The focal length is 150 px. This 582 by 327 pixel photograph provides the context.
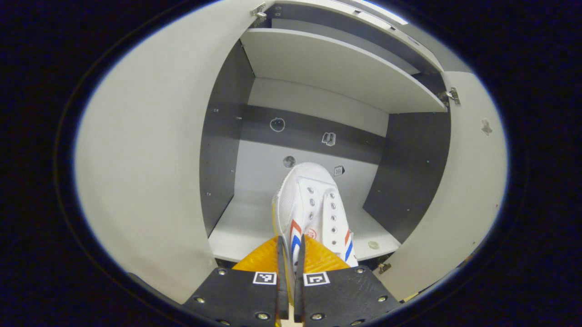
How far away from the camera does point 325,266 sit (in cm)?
7.4

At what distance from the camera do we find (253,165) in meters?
0.315

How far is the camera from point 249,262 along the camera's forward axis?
0.246ft

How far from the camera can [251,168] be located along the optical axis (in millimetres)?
316
